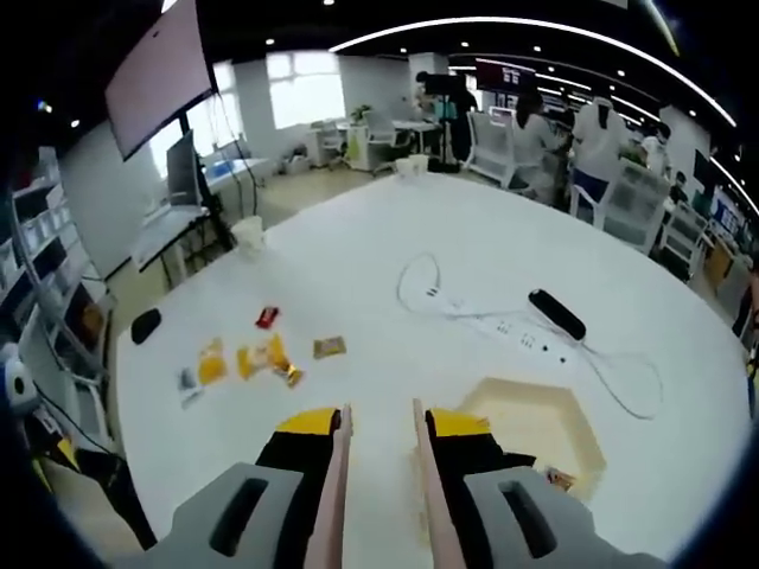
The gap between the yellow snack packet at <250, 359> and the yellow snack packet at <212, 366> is 18 millimetres.
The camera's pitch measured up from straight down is 49 degrees.
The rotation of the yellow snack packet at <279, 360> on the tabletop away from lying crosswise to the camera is 52 degrees.
